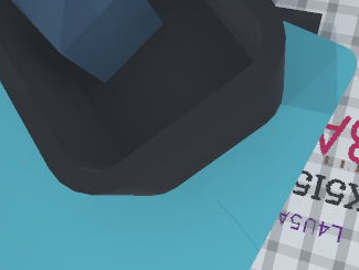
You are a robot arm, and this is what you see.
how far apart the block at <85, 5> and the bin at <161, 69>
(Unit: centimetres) 4.2 cm
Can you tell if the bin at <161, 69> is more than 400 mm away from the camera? No
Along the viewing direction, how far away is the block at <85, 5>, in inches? 5.5 in
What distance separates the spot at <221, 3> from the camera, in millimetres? 140 mm
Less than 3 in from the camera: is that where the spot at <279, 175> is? No
